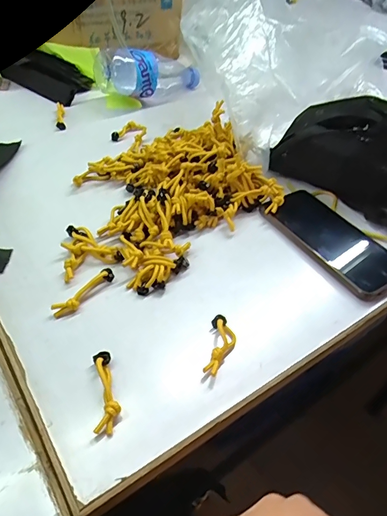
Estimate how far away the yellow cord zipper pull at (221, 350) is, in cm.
32.3
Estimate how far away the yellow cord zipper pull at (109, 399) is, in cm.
28.6
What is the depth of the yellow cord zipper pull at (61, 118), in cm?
58.8
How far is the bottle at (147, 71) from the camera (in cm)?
64.9
